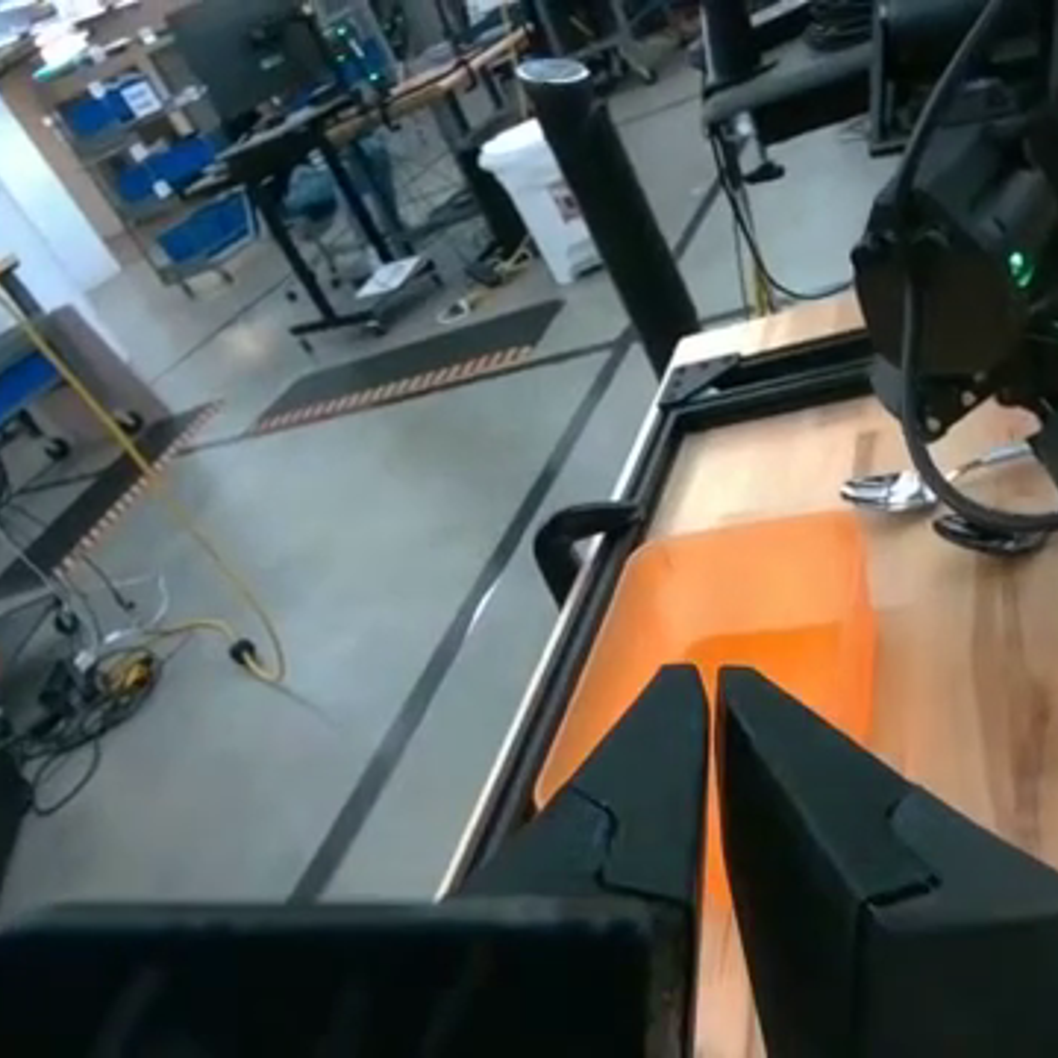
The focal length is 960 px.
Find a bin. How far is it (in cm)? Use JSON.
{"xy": [518, 160], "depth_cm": 369.7}
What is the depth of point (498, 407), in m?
3.326
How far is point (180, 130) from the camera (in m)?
5.937
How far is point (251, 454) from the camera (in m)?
3.916
